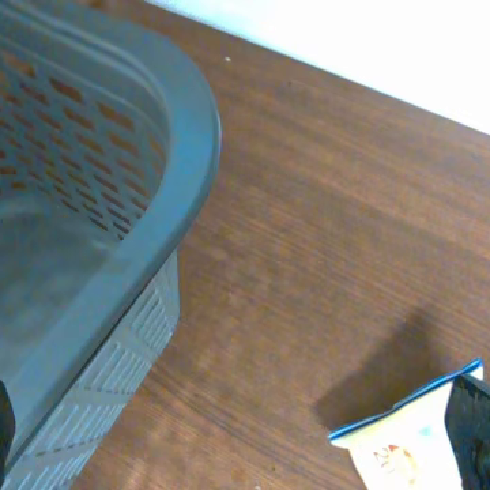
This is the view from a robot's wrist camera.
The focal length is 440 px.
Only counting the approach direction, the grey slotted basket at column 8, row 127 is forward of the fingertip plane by 29.0 cm.
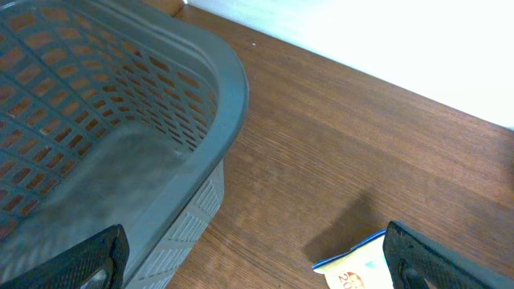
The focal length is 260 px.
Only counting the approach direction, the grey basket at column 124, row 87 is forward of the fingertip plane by 29.4 cm.
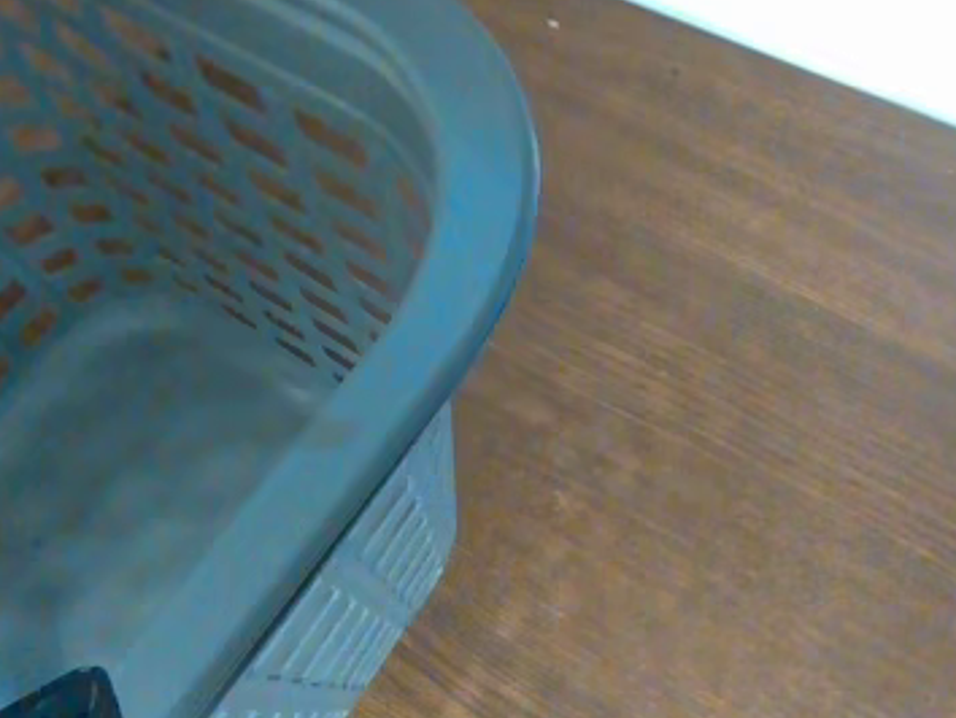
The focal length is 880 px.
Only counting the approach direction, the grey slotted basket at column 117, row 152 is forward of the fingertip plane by 28.1 cm.
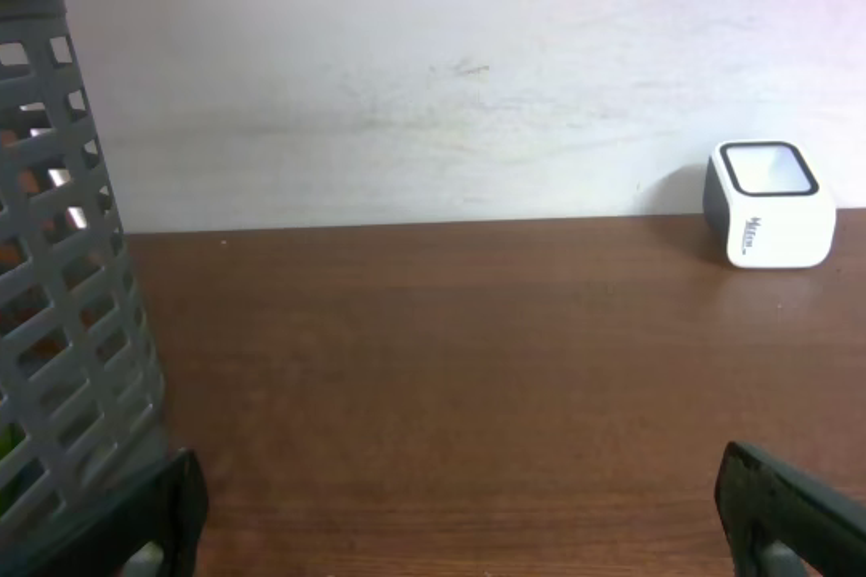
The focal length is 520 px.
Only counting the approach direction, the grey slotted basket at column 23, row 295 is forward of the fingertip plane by 13.6 cm.
